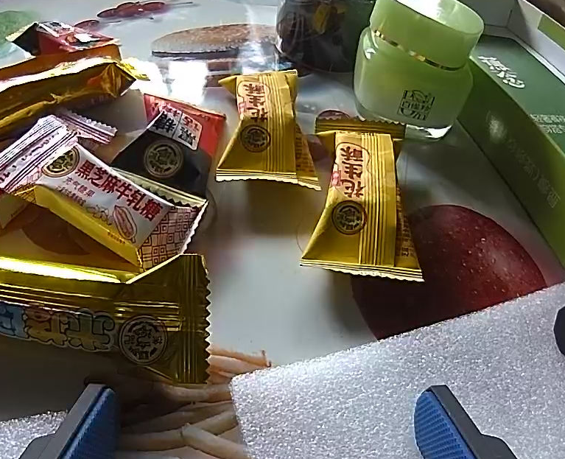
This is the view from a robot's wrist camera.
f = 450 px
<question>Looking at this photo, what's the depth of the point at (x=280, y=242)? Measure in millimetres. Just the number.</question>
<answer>158</answer>
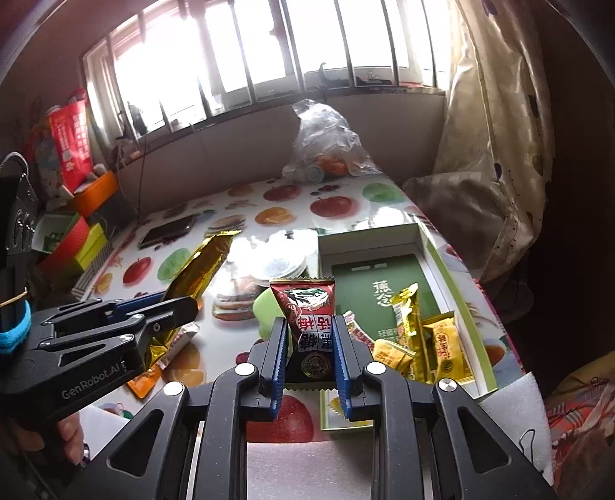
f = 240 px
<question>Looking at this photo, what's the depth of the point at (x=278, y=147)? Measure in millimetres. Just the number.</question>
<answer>606</answer>
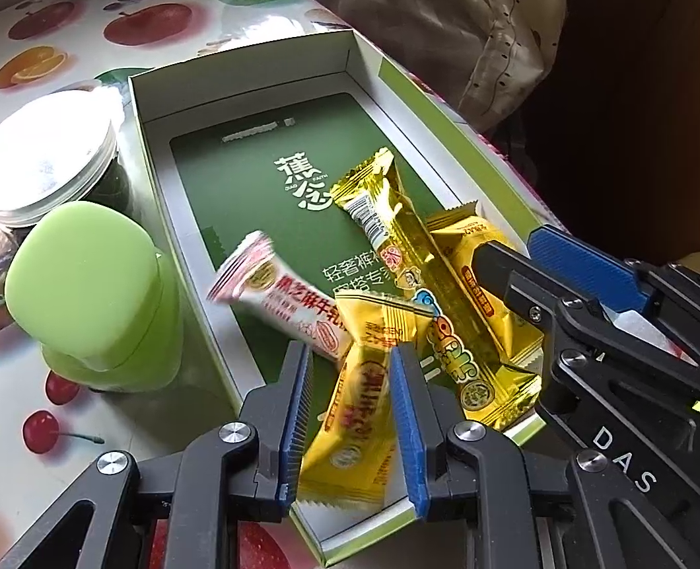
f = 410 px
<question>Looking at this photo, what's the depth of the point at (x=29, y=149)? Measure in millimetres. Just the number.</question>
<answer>119</answer>
